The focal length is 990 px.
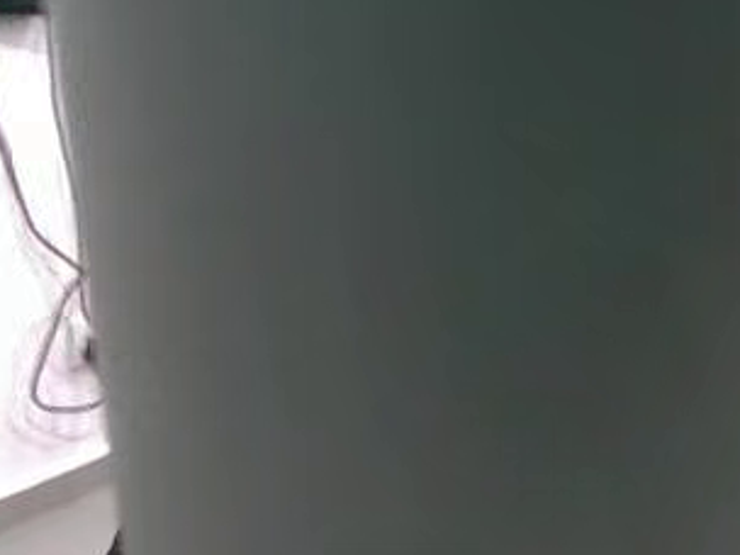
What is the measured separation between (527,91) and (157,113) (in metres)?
0.019

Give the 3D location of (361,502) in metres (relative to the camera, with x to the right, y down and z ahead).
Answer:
(0.000, 0.012, 0.050)

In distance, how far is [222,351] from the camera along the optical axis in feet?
0.168

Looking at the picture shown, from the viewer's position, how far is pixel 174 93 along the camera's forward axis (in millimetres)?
50

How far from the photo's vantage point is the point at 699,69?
4.3 centimetres

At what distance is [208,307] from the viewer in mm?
51

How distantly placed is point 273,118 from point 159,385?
0.017m

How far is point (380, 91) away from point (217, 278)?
13 mm

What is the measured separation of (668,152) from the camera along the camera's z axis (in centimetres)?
4.4

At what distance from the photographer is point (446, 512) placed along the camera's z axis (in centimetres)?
4.9

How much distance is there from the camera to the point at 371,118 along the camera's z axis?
0.150 feet

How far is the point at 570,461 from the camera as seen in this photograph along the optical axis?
48 mm

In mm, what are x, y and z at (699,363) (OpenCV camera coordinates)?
(15, 4, 46)

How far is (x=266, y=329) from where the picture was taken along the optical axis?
5.0 centimetres

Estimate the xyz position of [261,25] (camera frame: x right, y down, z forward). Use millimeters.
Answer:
(-5, -11, 47)
